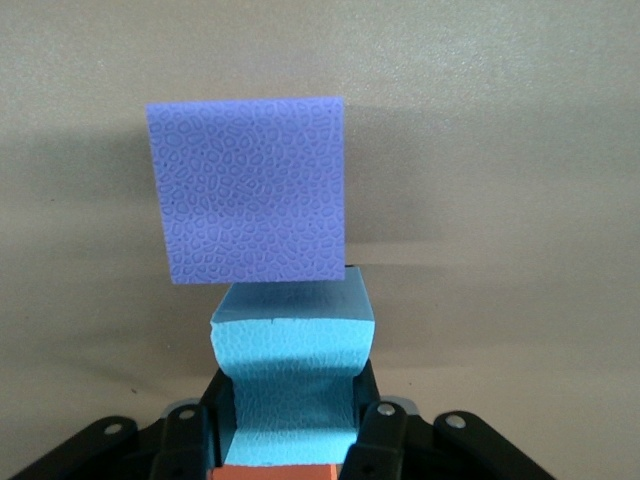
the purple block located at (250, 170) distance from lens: 0.118 metres
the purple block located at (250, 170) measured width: 0.058 metres
